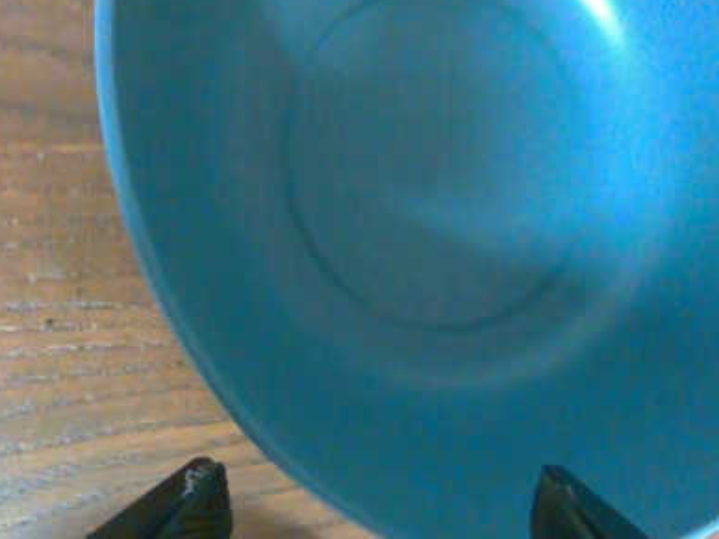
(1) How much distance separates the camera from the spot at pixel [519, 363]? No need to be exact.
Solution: 16 cm
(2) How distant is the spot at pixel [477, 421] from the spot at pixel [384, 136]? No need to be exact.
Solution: 8 cm
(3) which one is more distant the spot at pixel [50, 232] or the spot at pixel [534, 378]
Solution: The spot at pixel [534, 378]
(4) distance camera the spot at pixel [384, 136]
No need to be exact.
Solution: 16 cm
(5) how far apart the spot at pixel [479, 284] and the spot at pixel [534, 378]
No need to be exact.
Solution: 3 cm
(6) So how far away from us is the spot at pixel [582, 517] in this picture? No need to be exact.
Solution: 7 cm
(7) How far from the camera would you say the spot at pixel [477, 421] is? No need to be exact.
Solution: 15 cm
